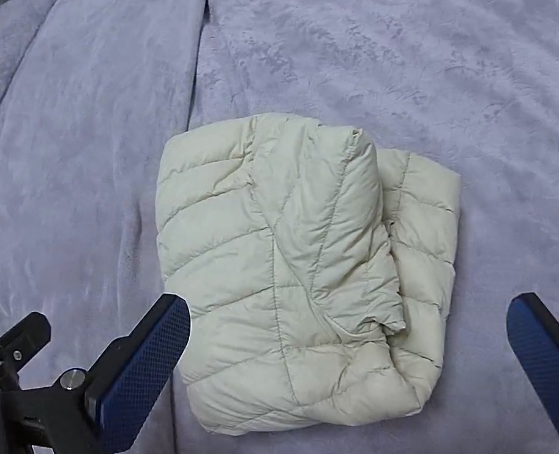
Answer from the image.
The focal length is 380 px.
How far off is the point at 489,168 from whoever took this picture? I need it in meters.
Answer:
0.362 m
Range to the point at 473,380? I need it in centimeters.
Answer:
30.0 cm
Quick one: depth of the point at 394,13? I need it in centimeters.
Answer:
48.1 cm
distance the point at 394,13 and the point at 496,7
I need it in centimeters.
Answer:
15.9 cm
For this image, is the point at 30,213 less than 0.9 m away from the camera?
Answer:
yep
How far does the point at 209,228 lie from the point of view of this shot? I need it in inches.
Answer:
11.9 in
